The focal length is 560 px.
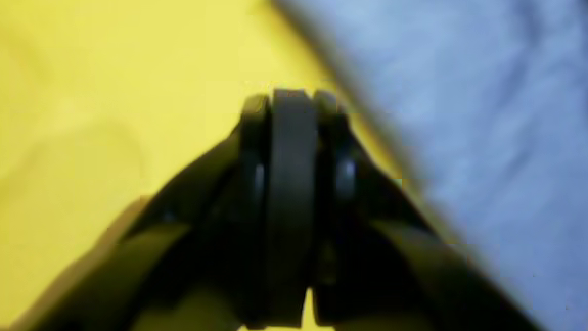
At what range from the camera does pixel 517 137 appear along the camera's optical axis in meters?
0.284

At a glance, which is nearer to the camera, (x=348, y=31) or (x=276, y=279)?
(x=276, y=279)

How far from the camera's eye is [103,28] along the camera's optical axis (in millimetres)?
188

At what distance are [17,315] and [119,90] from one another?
7.7 cm

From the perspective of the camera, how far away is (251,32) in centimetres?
21.6

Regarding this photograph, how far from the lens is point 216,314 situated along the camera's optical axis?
9.4 centimetres

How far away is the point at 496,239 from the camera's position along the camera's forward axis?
262 mm

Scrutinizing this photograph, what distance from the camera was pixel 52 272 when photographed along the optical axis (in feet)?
0.541

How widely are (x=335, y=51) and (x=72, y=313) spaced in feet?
0.599

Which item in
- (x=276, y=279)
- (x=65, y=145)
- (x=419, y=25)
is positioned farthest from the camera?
(x=419, y=25)

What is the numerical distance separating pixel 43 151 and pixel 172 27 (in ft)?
0.211

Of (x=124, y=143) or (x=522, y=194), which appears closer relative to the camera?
(x=124, y=143)

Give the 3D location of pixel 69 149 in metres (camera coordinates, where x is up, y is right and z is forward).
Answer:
(0.005, -0.071, 0.174)

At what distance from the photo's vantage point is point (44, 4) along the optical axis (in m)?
0.180

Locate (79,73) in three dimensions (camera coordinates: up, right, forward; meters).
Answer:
(0.030, -0.071, 0.181)

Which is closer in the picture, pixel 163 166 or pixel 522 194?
pixel 163 166

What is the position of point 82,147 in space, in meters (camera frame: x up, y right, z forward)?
(0.006, -0.068, 0.176)

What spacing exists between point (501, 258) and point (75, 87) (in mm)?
199

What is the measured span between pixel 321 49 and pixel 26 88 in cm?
11.4

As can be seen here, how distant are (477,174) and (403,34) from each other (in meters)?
0.074

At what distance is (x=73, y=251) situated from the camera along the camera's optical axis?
0.169m

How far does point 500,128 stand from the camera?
27.8 cm

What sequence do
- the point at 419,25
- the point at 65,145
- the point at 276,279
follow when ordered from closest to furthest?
the point at 276,279 → the point at 65,145 → the point at 419,25
